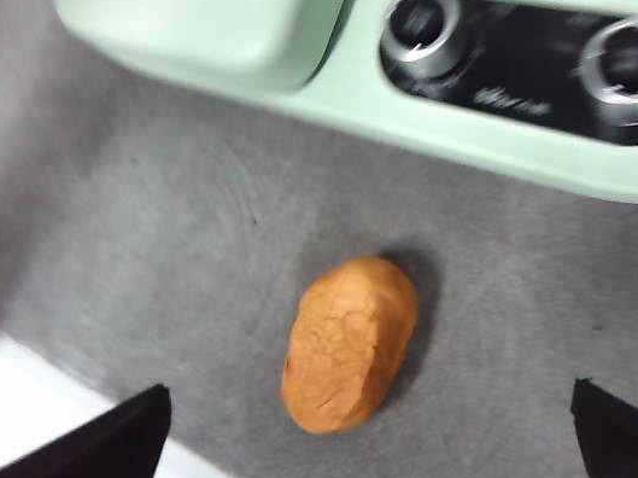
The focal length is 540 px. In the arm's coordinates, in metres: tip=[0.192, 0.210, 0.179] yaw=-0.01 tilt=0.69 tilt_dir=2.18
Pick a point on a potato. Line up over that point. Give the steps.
Potato: pixel (350, 342)
Spot straight below the gripper: (510, 382)
Offset right in the picture ≈ -0.063 m
Offset up in the picture ≈ 0.017 m
Picture right, in the arm's axes = (cos(yaw), sin(yaw)) = (cos(-0.01), sin(-0.01)) = (1.000, -0.010)
Picture up, in the arm's axes = (-sin(yaw), cos(yaw)) = (0.010, 1.000)
Move = offset right × picture right + offset up × picture up = -0.063 × (1.000, -0.010) + 0.017 × (0.010, 1.000) = (-0.063, 0.018) m
Goal = tip + move = (0.192, 0.210) + (-0.063, 0.018) = (0.129, 0.228) m
Distance to move = √((-0.063)² + 0.018²) = 0.066 m
Lined up already (within 0.02 m)? 0.066 ≥ 0.02, so no
